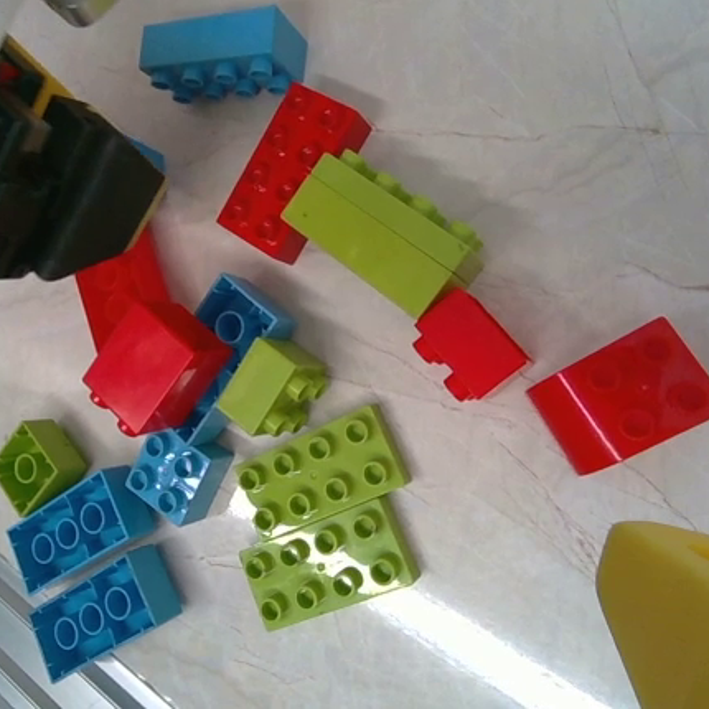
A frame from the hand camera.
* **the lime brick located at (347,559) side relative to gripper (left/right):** right
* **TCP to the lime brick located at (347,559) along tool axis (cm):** 10.5
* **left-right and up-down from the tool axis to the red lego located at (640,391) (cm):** right: 11.0, then down: 3.3
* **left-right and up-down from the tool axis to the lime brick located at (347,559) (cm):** right: 2.8, then down: 11.2
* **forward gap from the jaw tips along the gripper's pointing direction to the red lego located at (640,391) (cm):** 9.5
